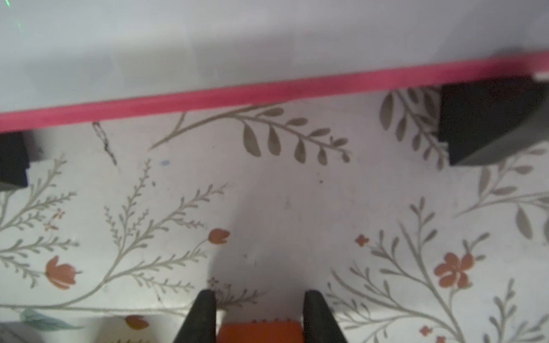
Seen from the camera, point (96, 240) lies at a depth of 9.6 cm.
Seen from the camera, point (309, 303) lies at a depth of 9.1 cm.
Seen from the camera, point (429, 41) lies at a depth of 5.5 cm.
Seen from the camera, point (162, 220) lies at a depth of 9.4 cm.
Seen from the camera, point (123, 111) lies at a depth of 6.3 cm.
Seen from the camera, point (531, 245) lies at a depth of 9.8 cm.
